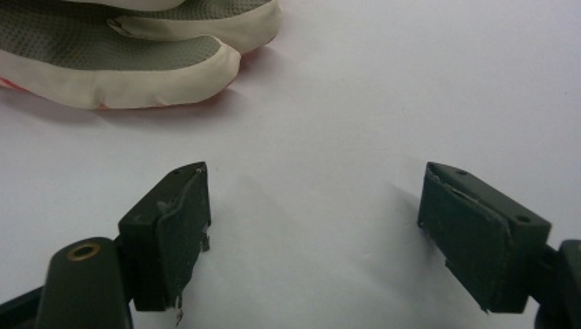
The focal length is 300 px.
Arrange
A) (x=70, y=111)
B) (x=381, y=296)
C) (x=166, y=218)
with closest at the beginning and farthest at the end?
1. (x=166, y=218)
2. (x=381, y=296)
3. (x=70, y=111)

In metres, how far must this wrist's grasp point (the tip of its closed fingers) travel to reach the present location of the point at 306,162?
0.013

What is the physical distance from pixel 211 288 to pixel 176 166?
1.72 inches

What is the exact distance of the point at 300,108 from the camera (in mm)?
136

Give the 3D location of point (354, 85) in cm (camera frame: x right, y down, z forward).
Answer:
(3.1, -3.8, 14.4)

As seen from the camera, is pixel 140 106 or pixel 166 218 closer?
pixel 166 218

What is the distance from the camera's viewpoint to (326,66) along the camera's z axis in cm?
15.0

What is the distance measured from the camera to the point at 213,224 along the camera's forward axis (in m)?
0.105

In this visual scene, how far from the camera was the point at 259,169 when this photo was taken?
121 mm

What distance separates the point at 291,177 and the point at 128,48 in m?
0.082

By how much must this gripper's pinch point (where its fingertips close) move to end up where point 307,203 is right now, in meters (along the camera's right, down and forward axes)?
(-0.002, 0.009, 0.002)

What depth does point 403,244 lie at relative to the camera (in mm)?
108

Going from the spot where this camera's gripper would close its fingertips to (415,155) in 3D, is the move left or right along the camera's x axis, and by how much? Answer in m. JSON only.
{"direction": "right", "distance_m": 0.044}

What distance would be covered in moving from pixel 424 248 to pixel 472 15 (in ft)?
0.489

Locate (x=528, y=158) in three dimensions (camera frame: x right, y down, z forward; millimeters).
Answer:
(103, -3, 127)

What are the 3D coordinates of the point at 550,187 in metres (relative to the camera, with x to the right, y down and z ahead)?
(0.107, 0.009, 0.121)

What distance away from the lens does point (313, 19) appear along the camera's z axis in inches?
6.62

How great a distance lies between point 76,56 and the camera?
0.112 m

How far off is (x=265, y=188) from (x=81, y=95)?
8.0 cm

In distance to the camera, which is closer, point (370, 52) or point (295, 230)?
point (295, 230)

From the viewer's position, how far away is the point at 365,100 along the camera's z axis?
0.458 feet

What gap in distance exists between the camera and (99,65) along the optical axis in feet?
0.369

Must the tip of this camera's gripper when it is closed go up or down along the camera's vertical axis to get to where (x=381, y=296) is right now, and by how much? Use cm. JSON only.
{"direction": "down", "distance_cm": 3.8}

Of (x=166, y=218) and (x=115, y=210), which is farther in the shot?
(x=115, y=210)

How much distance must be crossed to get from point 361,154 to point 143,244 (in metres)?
0.091

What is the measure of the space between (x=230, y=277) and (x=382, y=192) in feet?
0.214

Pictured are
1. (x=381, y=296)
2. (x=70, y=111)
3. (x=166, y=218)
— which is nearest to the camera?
(x=166, y=218)
